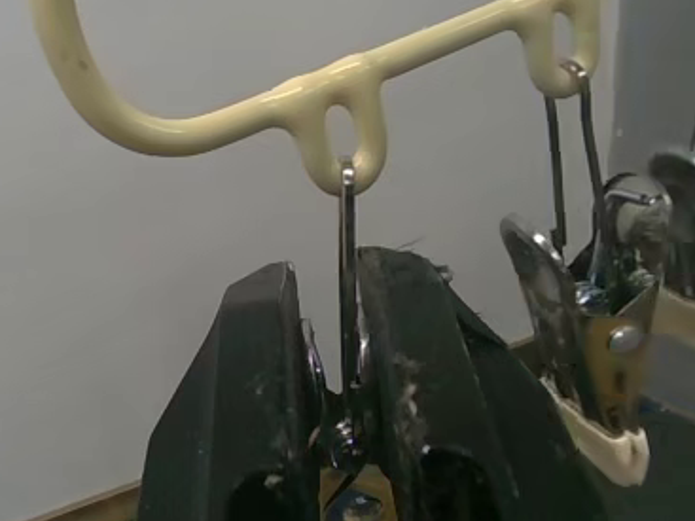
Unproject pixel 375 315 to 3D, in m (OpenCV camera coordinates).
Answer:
(0.003, 0.006, 0.085)

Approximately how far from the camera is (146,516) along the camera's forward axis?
6.7 centimetres

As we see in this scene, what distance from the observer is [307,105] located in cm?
9.7

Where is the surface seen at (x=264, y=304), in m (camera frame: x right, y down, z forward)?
(-0.010, 0.005, 0.091)

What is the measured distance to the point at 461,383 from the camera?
0.073 meters

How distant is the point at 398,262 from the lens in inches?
3.90

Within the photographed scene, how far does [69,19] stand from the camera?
0.283 ft

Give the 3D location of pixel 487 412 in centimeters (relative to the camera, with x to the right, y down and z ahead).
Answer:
(1.3, 1.4, 7.1)

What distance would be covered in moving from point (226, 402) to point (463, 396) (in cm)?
2.3

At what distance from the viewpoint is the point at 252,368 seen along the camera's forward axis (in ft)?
0.253

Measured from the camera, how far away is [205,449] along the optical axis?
0.224ft

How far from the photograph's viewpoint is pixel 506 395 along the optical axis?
0.076 metres

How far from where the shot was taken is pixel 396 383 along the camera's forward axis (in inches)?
2.89
